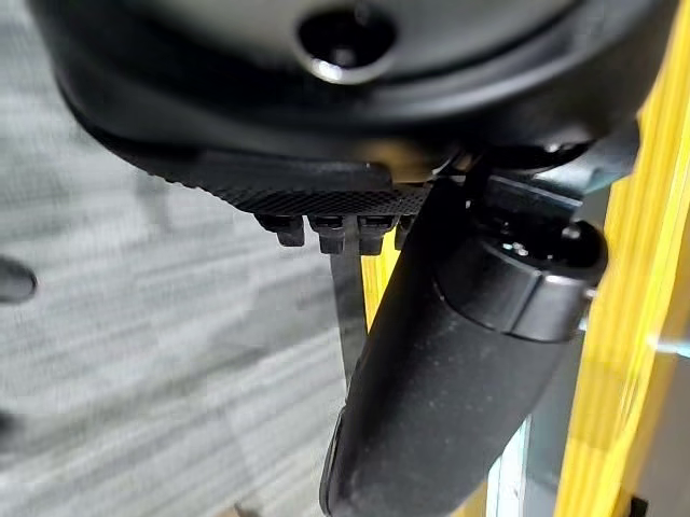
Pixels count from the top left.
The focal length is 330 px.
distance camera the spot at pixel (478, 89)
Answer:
5.0cm
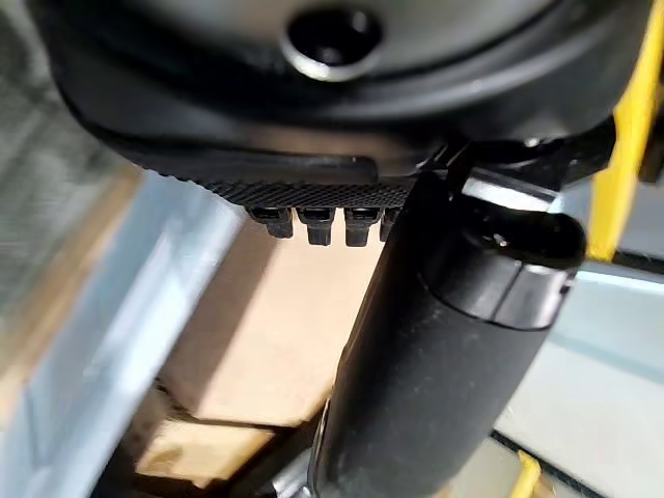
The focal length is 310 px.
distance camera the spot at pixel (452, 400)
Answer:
8.3cm
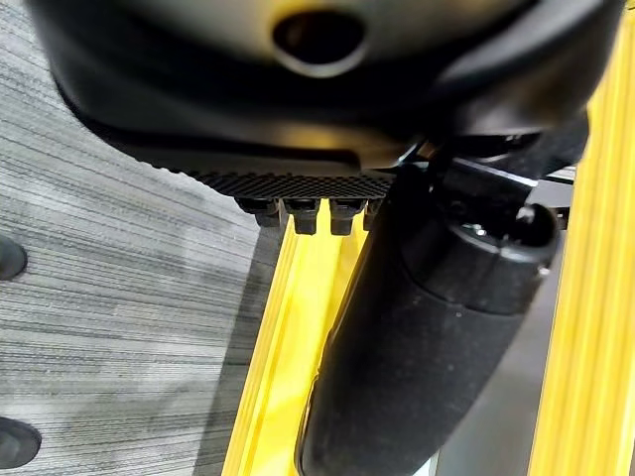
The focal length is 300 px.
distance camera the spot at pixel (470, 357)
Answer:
8.1cm
